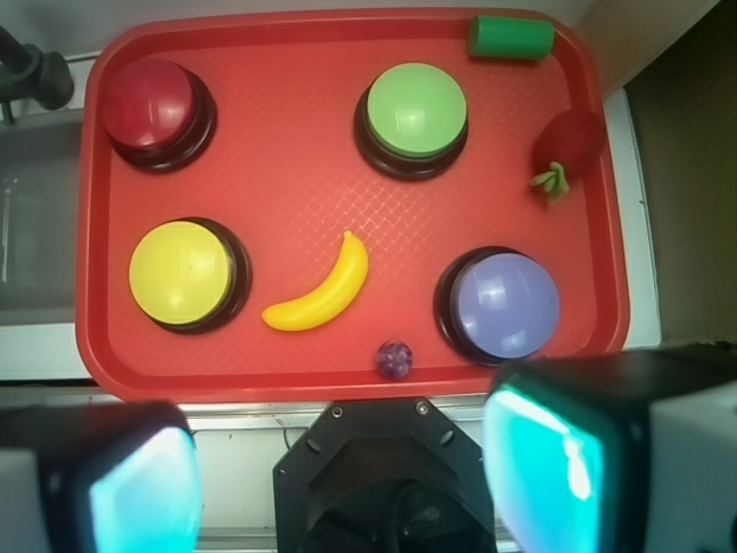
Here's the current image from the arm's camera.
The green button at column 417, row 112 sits two hundred seventy-four millimetres from the camera.
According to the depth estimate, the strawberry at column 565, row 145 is two hundred eighty-two millimetres from the camera.
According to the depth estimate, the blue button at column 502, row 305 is two hundred sixty-two millimetres from the camera.
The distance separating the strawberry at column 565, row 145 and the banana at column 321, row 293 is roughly two hundred five millimetres.
